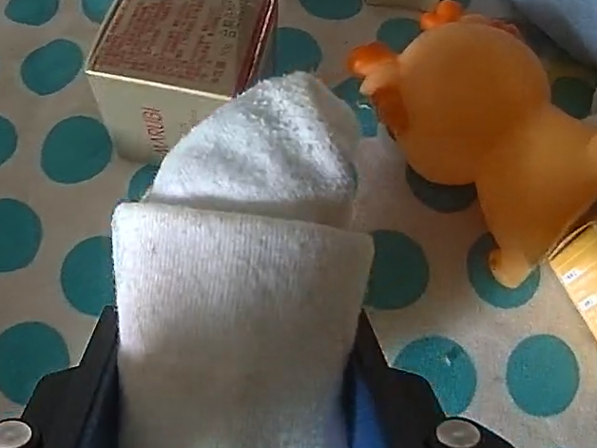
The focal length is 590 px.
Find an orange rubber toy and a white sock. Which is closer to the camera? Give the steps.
Orange rubber toy: pixel (466, 102), depth: about 14.6 cm
White sock: pixel (239, 261), depth: about 9.3 cm
Depths: 9.3 < 14.6
Answer: white sock
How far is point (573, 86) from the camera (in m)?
0.19
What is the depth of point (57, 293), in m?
0.16
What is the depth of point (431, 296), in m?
0.16
